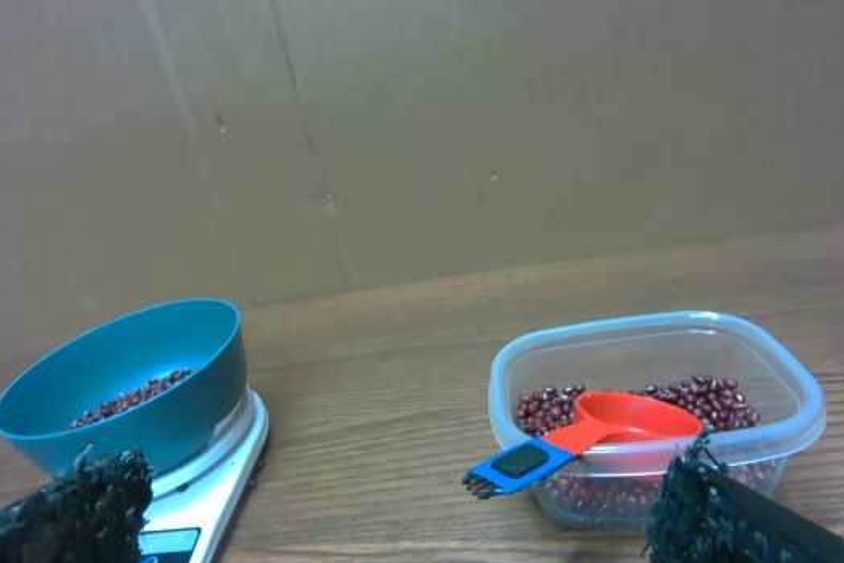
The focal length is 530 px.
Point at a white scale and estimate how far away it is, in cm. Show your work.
Position in the image: (198, 492)
Edge pixels: (168, 473), (236, 505)
Span in the image = √((236 - 168)² + (505 - 473)²) = 75 px
Real span ≈ 5.1 cm
Depth = focal length × real span / span in the image = 530 × 5.1 / 75 = 36.0 cm
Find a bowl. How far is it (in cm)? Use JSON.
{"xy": [180, 334], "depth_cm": 44.5}
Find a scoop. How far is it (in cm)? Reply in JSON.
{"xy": [623, 418], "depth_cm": 28.2}
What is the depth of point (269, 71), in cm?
56.1
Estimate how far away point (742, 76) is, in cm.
50.9
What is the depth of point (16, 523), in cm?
6.5
